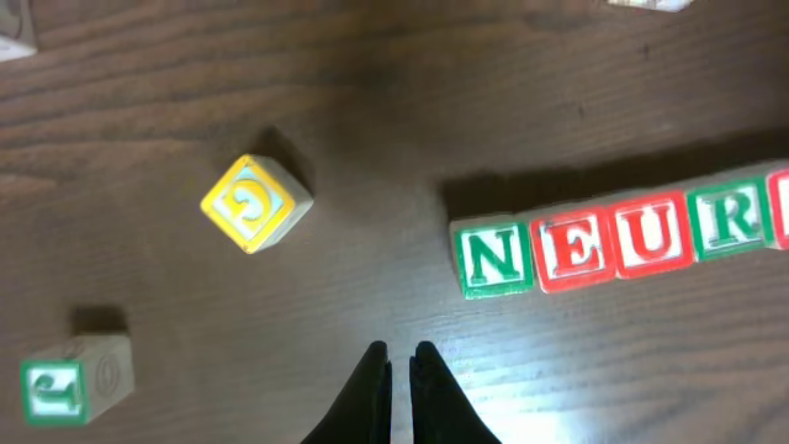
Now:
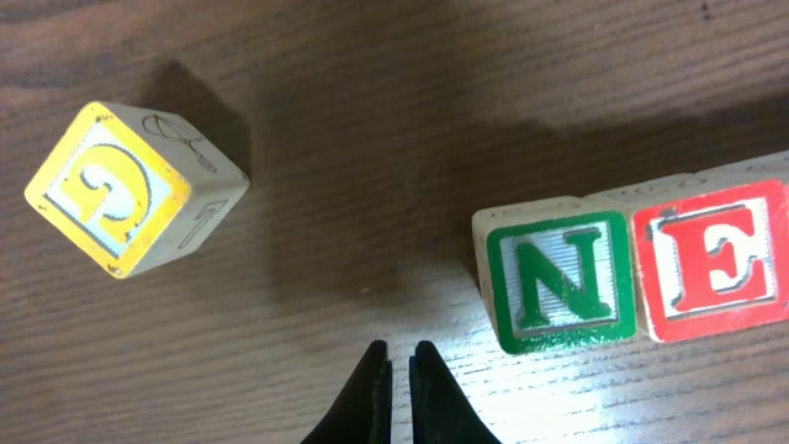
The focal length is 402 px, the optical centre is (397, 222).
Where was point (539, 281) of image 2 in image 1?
[482, 258]
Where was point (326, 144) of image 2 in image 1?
[362, 179]
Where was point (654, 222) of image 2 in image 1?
[541, 228]
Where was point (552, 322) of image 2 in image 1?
[489, 281]
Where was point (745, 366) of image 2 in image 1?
[615, 320]
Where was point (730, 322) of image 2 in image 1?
[582, 281]
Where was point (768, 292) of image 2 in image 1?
[600, 266]
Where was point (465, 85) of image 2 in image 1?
[447, 147]
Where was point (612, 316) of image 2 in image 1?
[520, 278]
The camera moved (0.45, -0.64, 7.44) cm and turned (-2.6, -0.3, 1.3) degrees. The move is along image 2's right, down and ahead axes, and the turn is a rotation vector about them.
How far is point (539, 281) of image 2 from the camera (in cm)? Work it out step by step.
Match in image 1: (482, 258)
Lens distortion: small
With the camera's turn undone = (482, 258) rotated by (2.6, 0.3, -1.3) degrees = (485, 238)
Parallax in x = 485 − 539 = -54 px
Pixels from centre = 485 − 397 = 88 px
Depth = (focal length × move right − pixels from centre × move ahead) / parallax = (402 × 0.45 − 88 × 7.44) / (-54) = (180.9 − 654.72) / (-54) = -473.82 / (-54) = 8.8 cm
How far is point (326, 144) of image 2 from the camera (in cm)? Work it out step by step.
Match in image 1: (362, 179)
Lens distortion: small
With the camera's turn undone = (362, 179) rotated by (2.6, 0.3, -1.3) degrees = (363, 161)
Parallax in x = 363 − 326 = 37 px
Pixels from centre = 363 − 397 = -34 px
Depth = (focal length × move right − pixels from centre × move ahead) / parallax = (402 × 0.45 − (-34) × 7.44) / 37 = (180.9 − (-252.96)) / 37 = 433.86 / 37 = 11.7 cm
